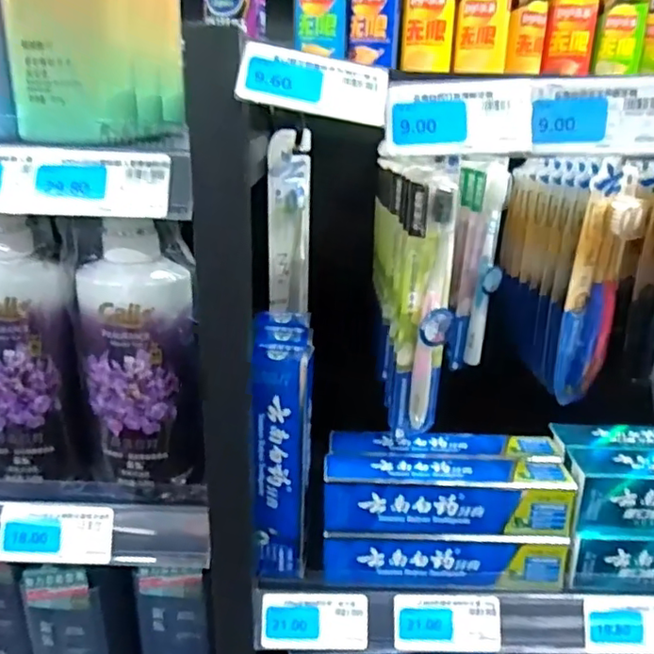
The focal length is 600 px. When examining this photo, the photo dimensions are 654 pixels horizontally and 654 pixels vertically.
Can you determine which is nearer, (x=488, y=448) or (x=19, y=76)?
(x=19, y=76)

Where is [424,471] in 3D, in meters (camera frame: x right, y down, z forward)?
(0.074, 0.109, 0.455)

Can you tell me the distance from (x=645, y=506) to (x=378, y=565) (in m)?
0.20

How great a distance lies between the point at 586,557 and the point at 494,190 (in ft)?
1.03

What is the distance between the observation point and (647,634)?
0.46 metres

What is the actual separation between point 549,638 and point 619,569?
0.08m

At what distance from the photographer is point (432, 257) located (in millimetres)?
419

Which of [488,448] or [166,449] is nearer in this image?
[166,449]

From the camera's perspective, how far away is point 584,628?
0.46m

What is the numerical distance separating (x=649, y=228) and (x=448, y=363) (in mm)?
217

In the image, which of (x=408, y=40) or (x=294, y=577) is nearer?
(x=294, y=577)

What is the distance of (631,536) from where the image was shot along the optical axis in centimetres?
45.3

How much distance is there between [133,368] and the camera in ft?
1.33

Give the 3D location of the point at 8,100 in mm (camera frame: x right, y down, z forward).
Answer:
(-189, -135, 357)

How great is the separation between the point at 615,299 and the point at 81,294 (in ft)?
1.46

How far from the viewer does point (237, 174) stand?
0.36m

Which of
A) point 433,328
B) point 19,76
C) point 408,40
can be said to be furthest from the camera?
point 408,40

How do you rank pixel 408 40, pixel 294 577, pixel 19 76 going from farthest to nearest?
pixel 408 40, pixel 294 577, pixel 19 76

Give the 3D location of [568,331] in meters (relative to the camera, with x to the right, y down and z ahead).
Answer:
(0.217, 0.004, 0.539)

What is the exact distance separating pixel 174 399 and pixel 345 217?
324mm

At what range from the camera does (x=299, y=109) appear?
325 millimetres

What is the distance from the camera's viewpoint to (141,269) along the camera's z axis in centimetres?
40.0

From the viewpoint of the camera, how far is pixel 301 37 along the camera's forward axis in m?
0.77
